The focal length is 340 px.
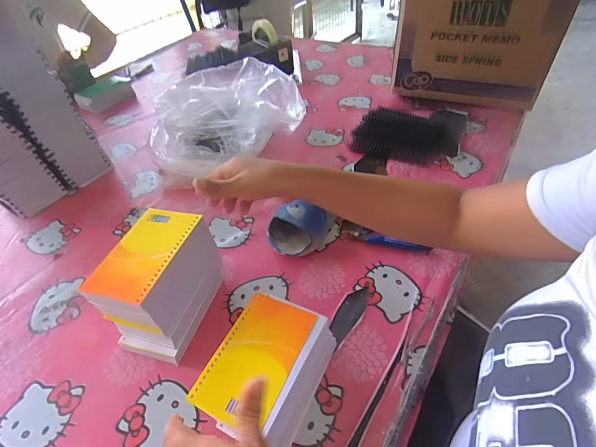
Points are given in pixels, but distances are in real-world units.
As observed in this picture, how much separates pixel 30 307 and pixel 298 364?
411mm

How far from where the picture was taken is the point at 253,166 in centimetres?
38.8

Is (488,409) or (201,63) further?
(201,63)

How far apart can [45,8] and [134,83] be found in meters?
0.441

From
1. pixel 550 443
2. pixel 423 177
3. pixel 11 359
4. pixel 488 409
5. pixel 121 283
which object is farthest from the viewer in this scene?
pixel 423 177

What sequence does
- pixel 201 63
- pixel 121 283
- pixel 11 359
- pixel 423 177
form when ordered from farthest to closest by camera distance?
pixel 201 63
pixel 423 177
pixel 11 359
pixel 121 283

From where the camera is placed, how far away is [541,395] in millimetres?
196

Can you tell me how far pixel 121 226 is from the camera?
0.598 m

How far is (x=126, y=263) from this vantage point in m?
0.379

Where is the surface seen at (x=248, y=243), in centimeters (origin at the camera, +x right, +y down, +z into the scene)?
(-7.7, 3.2, 54.2)

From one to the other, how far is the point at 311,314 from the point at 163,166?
44.5 centimetres

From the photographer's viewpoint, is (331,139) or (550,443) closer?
(550,443)

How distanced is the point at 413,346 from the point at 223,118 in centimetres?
51.3

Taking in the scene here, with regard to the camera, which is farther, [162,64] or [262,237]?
[162,64]

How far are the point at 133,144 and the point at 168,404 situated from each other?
61.7cm

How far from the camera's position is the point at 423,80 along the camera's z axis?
0.763 m

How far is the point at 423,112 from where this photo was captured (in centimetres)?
76.6

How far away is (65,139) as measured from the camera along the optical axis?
25.50 inches

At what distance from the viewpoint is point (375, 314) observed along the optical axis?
43.2 centimetres

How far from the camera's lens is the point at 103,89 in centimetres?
101.7

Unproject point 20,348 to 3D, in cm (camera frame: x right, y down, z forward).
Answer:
(-35.9, 16.2, 44.6)

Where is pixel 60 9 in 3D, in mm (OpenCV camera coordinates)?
(-796, -716, 1154)

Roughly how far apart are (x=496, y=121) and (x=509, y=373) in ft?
2.143
